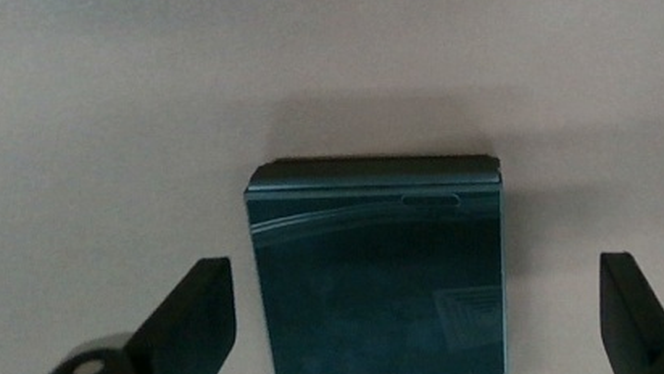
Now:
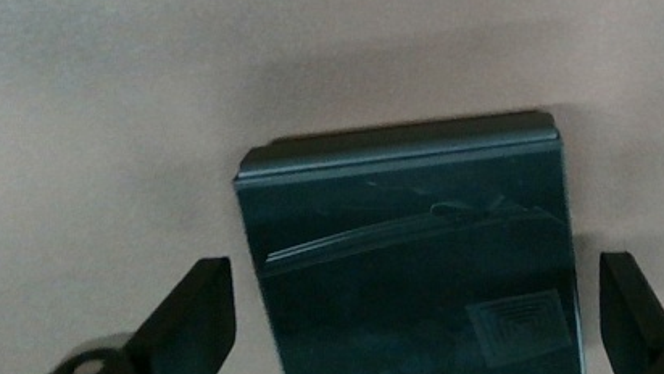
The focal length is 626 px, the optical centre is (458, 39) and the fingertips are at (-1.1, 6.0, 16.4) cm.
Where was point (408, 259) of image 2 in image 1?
[380, 262]
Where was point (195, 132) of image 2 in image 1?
[212, 147]
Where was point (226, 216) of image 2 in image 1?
[232, 217]
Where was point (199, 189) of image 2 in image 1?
[210, 191]
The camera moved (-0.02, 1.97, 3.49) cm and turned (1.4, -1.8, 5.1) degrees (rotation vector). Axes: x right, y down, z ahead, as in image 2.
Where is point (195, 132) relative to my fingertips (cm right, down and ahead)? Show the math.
In image 1: (212, 147)
Lens distortion: small
Corrected for the turn = (212, 147) rotated by (-1.4, 1.8, -5.1) degrees = (244, 182)
Disparity in y = 182 - 132 = 50 px
Pixels from centre = 182 - 39 = 143 px
Depth = (focal length * move down - pixels from centre * move ahead) / disparity = (626 * 1.97 - 143 * 3.49) / 50 = (1233.22 - 499.07) / 50 = 734.15 / 50 = 14.7 cm
Right of the camera = (x - centre x) * depth / focal length = (195 - 458) * 14.7 / 626 = -6.2 cm
Down from the camera = (y - centre y) * depth / focal length = (132 - 39) * 14.7 / 626 = 2.2 cm
From the fingertips = (right, down, depth) - fingertips = (-6.2, 2.2, 14.7) - (-1.1, 6.0, 16.4) = (-5.1, -3.8, -1.7) cm
Would closing now pinch that exact spot? no
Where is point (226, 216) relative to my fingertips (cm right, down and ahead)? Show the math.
In image 1: (232, 217)
Lens distortion: small
Corrected for the turn = (232, 217) rotated by (-1.4, 1.8, -5.1) degrees = (270, 250)
Disparity in x = 270 - 226 = 44 px
Pixels from centre = 270 - 458 = -188 px
Depth = (focal length * move right - pixels from centre * move ahead) / disparity = (626 * (-0.02) - (-188) * 3.49) / 44 = (-12.52 - (-656.12)) / 44 = 643.6 / 44 = 14.6 cm
Right of the camera = (x - centre x) * depth / focal length = (226 - 458) * 14.6 / 626 = -5.4 cm
Down from the camera = (y - centre y) * depth / focal length = (216 - 39) * 14.6 / 626 = 4.1 cm
From the fingertips = (right, down, depth) - fingertips = (-5.4, 4.1, 14.6) - (-1.1, 6.0, 16.4) = (-4.3, -1.9, -1.8) cm
Would closing now pinch that exact spot? no
